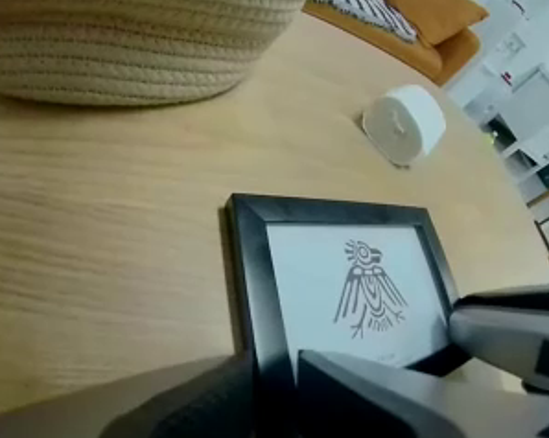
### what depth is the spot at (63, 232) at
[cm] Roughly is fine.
10

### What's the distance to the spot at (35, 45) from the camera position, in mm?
90

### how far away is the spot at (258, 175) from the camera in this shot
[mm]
160

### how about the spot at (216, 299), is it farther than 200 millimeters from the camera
no

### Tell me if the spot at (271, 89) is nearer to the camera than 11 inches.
yes

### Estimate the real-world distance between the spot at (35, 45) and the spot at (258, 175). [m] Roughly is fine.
0.13

